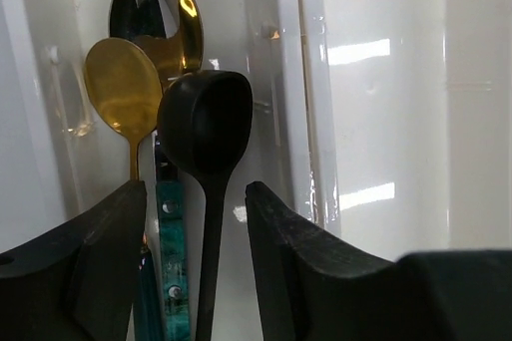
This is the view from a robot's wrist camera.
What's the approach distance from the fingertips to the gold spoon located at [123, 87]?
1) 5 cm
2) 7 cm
1

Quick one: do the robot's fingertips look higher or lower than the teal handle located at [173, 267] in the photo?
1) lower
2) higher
2

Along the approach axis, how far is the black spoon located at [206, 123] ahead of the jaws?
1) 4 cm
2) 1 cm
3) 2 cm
3

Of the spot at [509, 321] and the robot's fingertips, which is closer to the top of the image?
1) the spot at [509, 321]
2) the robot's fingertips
2

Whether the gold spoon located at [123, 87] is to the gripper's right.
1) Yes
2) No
2

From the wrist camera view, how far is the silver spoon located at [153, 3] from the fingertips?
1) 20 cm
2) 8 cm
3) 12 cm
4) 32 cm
2

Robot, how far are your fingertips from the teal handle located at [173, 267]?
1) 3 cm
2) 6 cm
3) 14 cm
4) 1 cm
2

